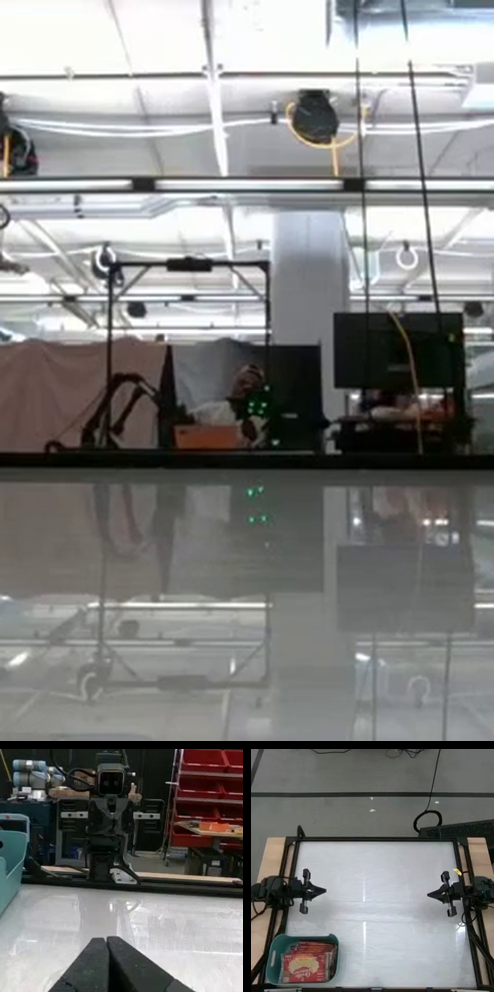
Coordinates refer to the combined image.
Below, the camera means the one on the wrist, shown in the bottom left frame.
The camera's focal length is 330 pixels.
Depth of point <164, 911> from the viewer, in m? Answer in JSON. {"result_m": 0.659}
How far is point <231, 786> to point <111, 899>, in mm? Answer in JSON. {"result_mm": 3715}
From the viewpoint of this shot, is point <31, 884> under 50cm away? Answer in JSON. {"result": false}
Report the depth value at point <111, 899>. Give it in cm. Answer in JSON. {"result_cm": 70.3}
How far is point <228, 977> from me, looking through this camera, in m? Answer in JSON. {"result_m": 0.450}
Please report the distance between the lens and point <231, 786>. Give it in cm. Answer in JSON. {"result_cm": 405.8}
